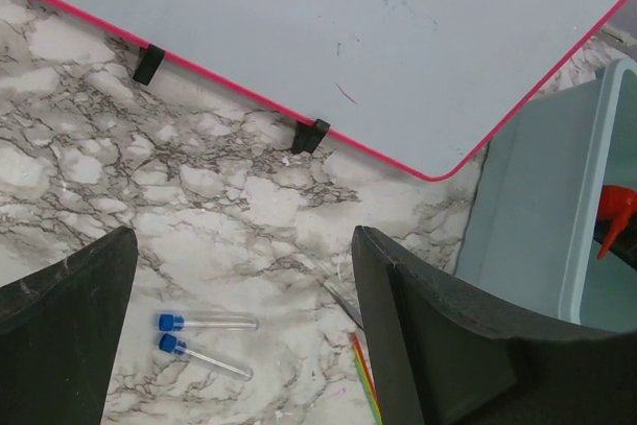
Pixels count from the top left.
Horizontal move in the image needed to bring the red nozzle located at [619, 199] to the whiteboard located at [392, 28]: left.
Left/right direction to push the whiteboard located at [392, 28] to the teal bin located at [600, 135]: right.
The vertical direction in the picture that takes the whiteboard located at [392, 28] to the red nozzle located at [619, 199] is down.
